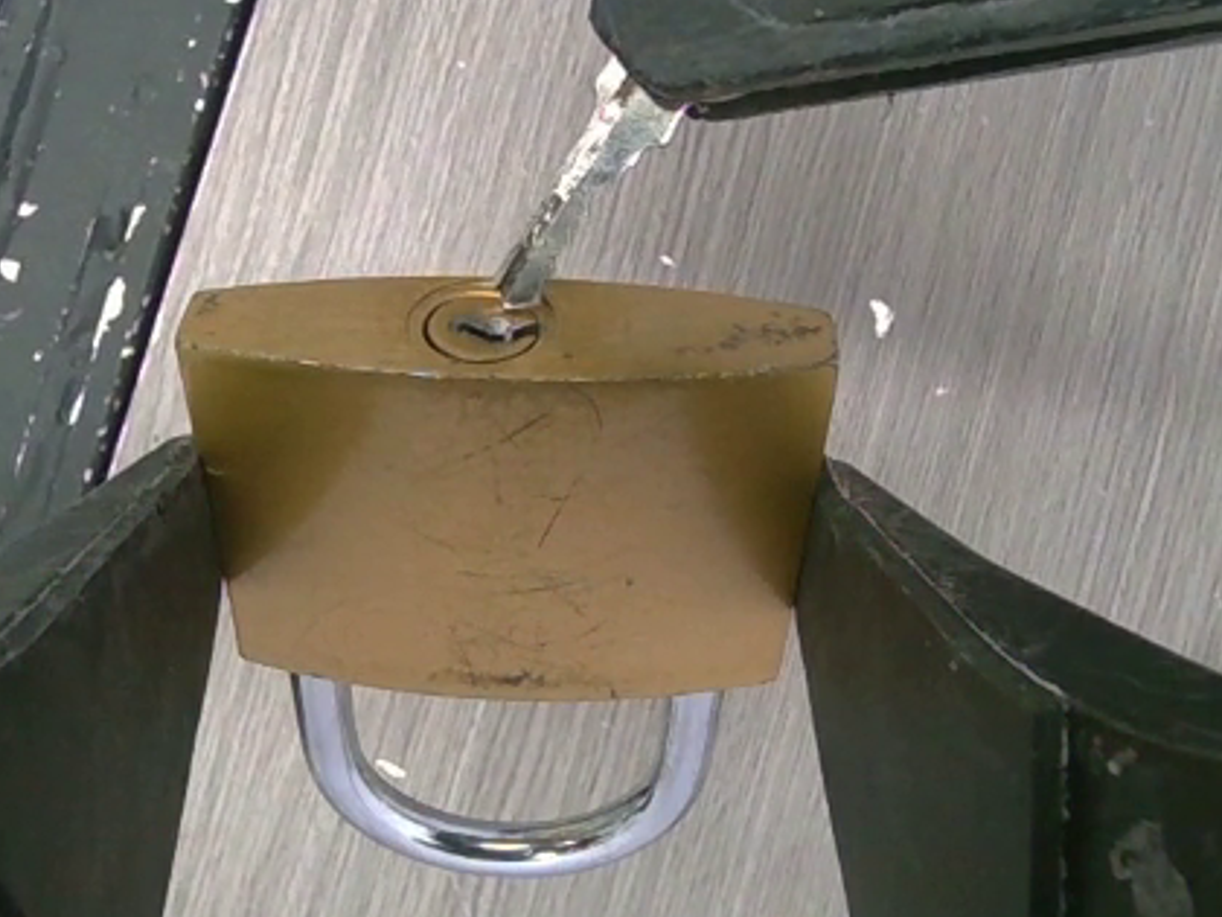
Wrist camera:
Q1. Planning a pinch grasp: is the brass padlock @ [504, 499] narrower than the 10 centimeters finger gap?
(A) Yes (B) No
A1. (A) Yes

Q2. Range to the keyhole @ [481, 327]?
(A) 24 centimeters (B) 13 centimeters (C) 84 centimeters (D) 45 centimeters
A2. (B) 13 centimeters

Q3. Which is the more faraway one, the tabletop @ [1101, 368] or the brass padlock @ [504, 499]?
(A) the tabletop (B) the brass padlock
A3. (A) the tabletop

